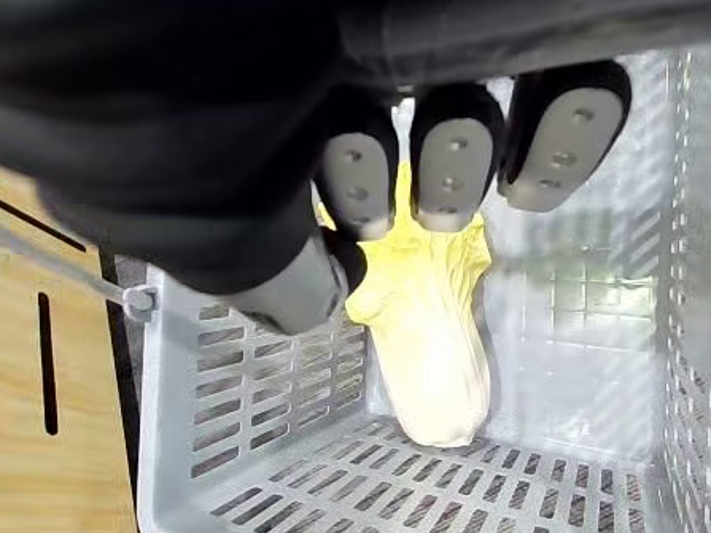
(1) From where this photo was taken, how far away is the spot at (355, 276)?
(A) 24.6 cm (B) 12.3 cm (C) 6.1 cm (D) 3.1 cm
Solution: B
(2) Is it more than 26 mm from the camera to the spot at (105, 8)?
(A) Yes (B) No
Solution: A
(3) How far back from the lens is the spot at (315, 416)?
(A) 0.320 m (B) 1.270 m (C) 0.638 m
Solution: A
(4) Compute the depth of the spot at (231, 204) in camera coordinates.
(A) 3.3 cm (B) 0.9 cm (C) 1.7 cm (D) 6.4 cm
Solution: D
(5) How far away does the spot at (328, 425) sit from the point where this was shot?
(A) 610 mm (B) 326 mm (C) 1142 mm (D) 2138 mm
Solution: B
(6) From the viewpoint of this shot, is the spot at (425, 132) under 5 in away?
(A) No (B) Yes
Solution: B
